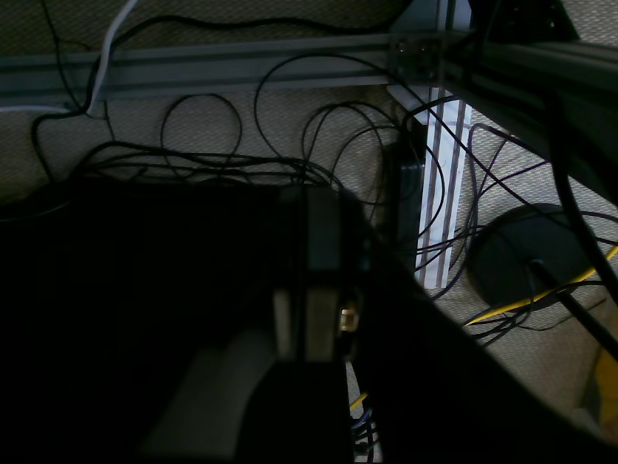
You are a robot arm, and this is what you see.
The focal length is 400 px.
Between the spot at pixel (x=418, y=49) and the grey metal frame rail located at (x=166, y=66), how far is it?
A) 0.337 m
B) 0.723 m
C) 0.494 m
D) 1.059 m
A) 0.337 m
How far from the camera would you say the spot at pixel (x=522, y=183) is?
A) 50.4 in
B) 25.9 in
B) 25.9 in
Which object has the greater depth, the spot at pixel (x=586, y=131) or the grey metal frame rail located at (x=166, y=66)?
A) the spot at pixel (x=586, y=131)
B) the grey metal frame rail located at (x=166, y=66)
B) the grey metal frame rail located at (x=166, y=66)
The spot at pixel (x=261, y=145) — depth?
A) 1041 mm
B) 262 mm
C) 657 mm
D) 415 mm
C) 657 mm
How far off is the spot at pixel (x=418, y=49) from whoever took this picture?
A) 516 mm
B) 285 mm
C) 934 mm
A) 516 mm
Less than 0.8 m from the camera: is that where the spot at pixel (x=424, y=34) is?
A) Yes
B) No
A) Yes
